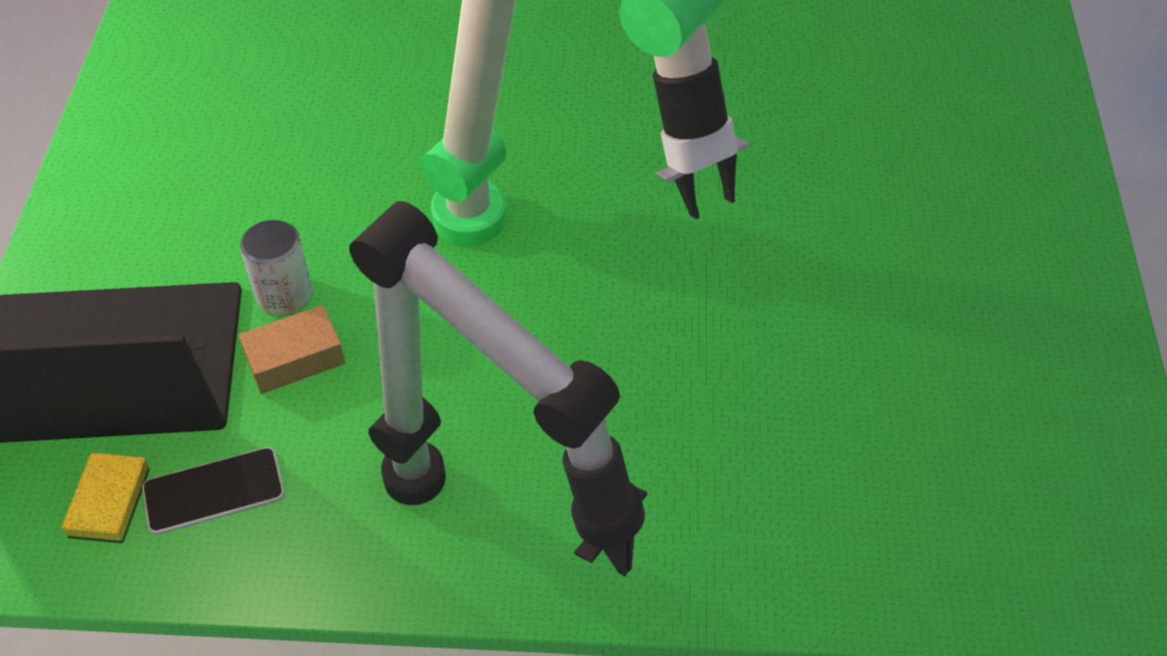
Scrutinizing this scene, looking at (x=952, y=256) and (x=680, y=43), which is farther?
(x=952, y=256)

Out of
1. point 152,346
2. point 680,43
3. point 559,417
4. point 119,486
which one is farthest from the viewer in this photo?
point 119,486

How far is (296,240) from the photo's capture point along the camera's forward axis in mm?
1709

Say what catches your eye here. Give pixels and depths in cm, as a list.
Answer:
- can (276, 267): 169.8 cm
- laptop (120, 368): 152.2 cm

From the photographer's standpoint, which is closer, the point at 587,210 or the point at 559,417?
the point at 559,417

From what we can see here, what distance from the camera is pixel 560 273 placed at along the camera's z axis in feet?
5.96

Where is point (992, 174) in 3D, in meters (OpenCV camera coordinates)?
(0.573, -0.215, 1.924)

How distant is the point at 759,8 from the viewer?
2.15m

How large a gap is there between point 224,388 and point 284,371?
78 mm

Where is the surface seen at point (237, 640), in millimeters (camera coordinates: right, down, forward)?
(-620, 561, 2461)

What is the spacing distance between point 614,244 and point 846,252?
1.021 ft

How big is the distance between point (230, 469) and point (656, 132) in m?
0.78

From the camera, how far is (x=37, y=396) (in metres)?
1.56

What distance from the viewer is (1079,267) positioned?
5.964 feet

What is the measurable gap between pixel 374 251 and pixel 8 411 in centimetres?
62.2

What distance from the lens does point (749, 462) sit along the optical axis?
1633 millimetres

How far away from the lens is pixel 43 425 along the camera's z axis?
1625mm

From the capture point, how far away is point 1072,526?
157.7 centimetres
